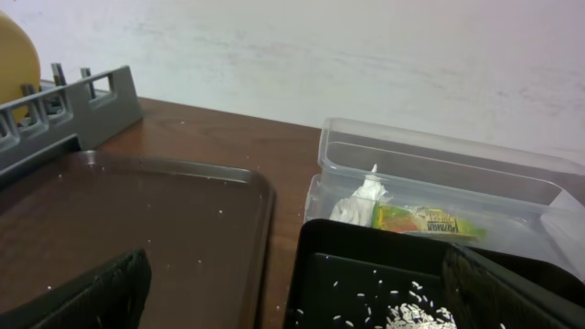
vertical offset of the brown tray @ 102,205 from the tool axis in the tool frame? The gripper should go 4.6in down.
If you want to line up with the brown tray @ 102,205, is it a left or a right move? Left.
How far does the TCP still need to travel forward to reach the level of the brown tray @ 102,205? 8.6in ahead.
